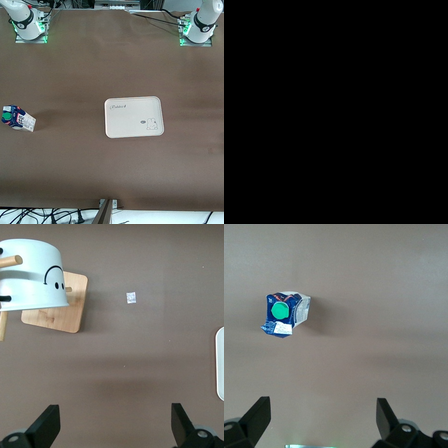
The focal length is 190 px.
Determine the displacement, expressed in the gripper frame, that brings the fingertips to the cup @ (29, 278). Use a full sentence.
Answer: Measured from the fingertips in the gripper frame, the cup @ (29, 278) lies 4.5 inches to the left, 5.1 inches up and 3.4 inches forward.
